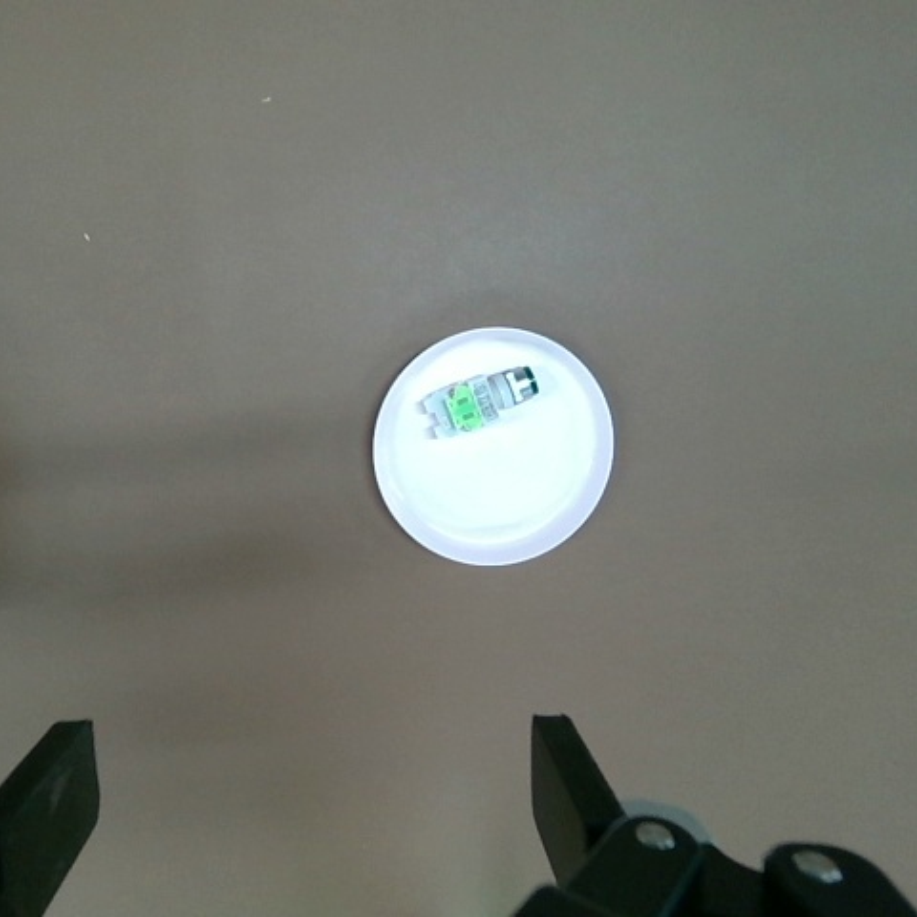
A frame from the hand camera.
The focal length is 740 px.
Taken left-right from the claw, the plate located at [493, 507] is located 119 mm right.
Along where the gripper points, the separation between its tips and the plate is 424 mm.
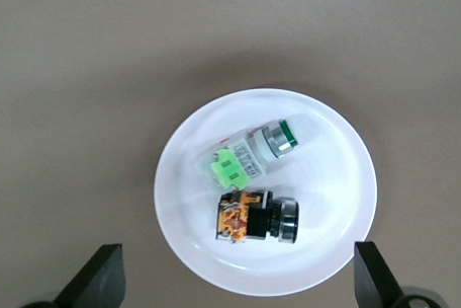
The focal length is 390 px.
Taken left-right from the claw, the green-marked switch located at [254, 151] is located 4 mm right.
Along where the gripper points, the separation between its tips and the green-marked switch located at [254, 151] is 147 mm.
